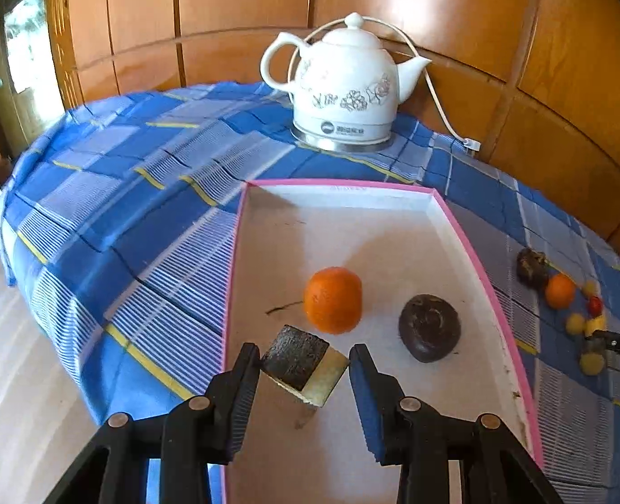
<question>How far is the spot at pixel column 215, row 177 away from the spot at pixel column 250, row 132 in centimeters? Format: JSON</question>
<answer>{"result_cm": 13.0}</answer>
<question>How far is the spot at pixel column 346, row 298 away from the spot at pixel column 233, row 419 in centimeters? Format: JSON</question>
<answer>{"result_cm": 10.2}</answer>
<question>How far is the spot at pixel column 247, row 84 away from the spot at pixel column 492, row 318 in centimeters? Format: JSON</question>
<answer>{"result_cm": 65.9}</answer>
